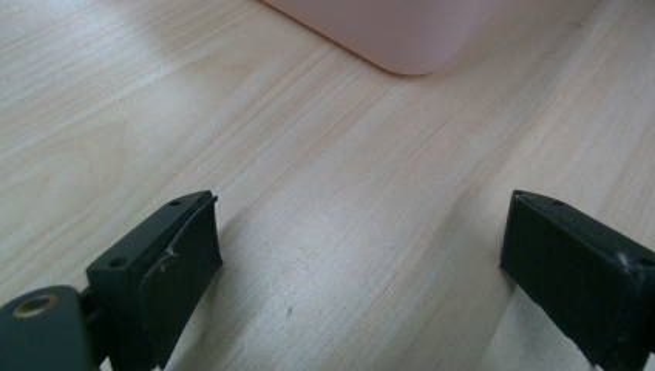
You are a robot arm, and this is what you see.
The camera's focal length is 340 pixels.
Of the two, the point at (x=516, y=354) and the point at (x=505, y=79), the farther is the point at (x=505, y=79).
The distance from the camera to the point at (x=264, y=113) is 148mm.
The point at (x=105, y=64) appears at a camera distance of 160mm.
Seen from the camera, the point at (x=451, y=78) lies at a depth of 160mm.
